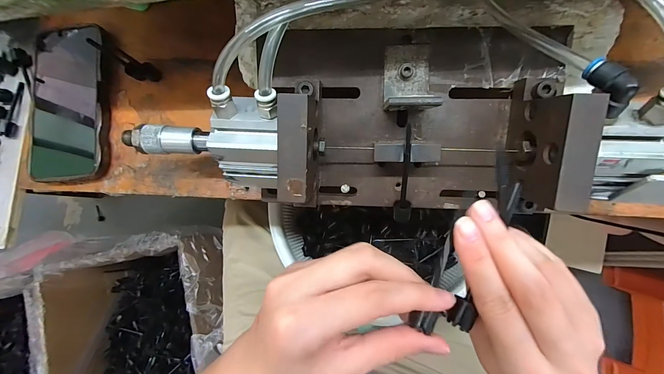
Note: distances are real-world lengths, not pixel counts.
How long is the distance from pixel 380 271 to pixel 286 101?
0.116 m

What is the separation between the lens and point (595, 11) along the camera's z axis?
0.755ft

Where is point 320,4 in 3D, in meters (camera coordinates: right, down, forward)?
(-0.007, -0.111, 0.176)

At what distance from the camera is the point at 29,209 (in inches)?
36.12

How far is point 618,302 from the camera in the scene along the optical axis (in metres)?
0.896

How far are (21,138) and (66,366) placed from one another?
52.3 cm

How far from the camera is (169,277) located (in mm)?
752

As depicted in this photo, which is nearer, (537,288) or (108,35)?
(537,288)

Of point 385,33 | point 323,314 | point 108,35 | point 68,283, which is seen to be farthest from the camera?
point 68,283

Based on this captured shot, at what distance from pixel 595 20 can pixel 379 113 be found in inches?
7.30

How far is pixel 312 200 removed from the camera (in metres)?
0.247

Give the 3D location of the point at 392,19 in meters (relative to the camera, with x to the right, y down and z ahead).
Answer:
(0.051, -0.140, 0.245)

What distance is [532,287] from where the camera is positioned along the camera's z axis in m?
0.143

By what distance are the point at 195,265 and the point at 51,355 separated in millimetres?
331

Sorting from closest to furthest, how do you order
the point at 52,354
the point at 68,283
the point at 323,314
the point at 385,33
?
1. the point at 323,314
2. the point at 385,33
3. the point at 52,354
4. the point at 68,283

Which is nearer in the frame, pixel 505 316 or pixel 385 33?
pixel 505 316

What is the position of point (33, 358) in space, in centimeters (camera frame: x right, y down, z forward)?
(-56.8, 32.6, 55.4)

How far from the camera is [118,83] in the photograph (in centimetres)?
31.2

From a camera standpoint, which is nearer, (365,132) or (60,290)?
(365,132)

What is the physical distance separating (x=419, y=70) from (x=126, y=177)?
0.306 meters

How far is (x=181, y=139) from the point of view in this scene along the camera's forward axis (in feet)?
0.741

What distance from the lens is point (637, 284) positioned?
0.801 m

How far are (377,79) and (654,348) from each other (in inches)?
42.64
